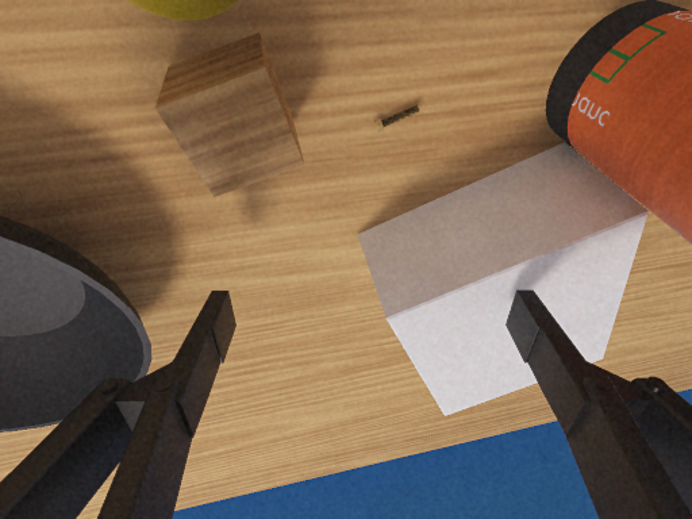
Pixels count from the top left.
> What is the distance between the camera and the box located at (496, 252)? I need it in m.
About 0.148 m.
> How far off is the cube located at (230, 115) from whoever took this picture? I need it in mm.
Around 102 mm.
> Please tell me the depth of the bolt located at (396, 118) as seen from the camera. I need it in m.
It's 0.142 m away.
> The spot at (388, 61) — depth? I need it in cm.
That's 13.0 cm.
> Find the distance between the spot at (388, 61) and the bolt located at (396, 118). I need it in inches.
The distance is about 0.8 in.
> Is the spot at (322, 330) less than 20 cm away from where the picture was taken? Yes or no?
No.
